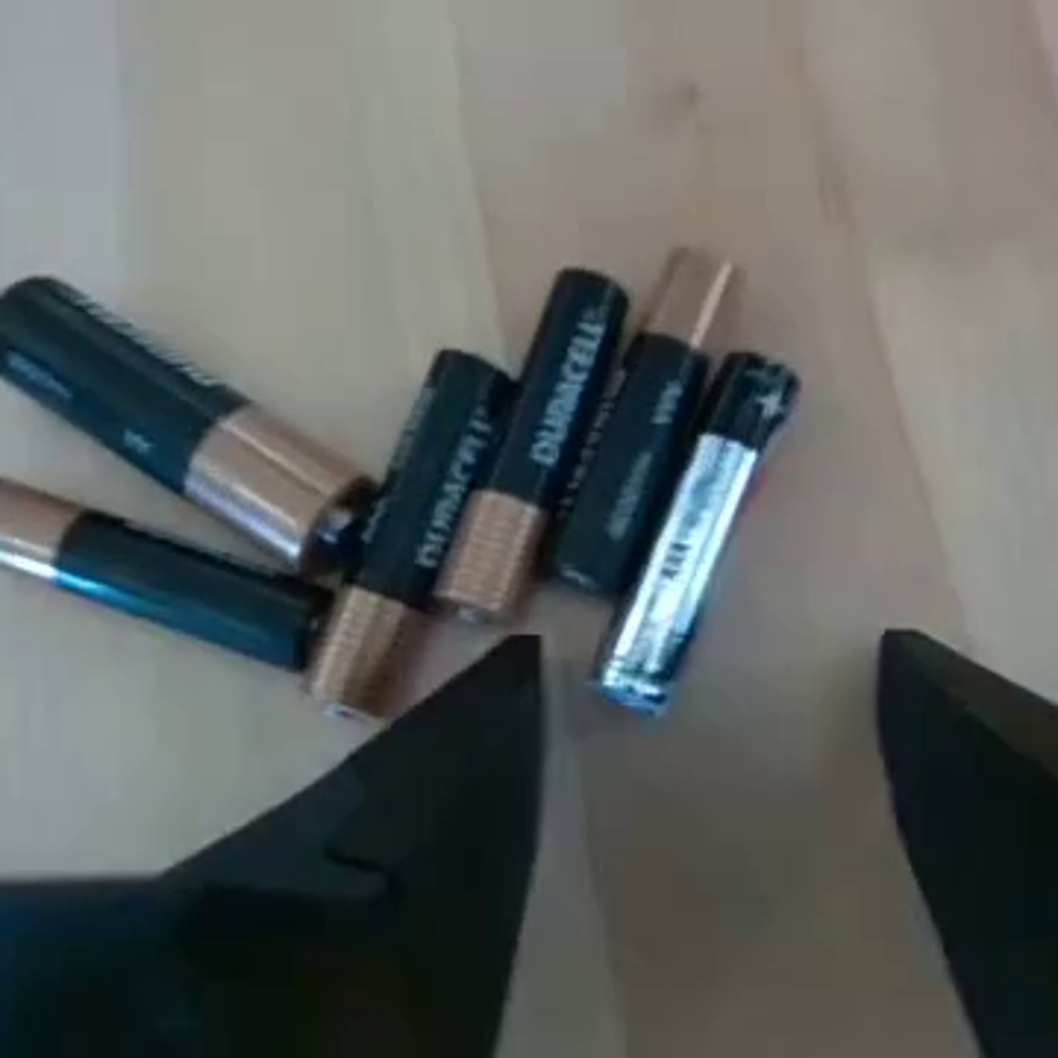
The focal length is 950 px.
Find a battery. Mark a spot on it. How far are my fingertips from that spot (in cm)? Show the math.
Where the fingertips would meet: pixel (714, 688), depth: about 10.9 cm
Battery: pixel (753, 386), depth: about 11.2 cm
Ahead = object depth - fingertip depth = 11.2 - 10.9 = 0.3 cm
Right of the fingertips: about 0.5 cm
Down from the fingertips: about -3.5 cm
Straight-line distance = sqrt(ahead^2 + right^2 + down^2) = sqrt(0.3^2 + 0.5^2 + (-3.5)^2) = 3.5 cm
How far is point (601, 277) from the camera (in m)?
0.12
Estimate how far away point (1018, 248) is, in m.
0.12
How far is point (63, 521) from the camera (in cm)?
11.2
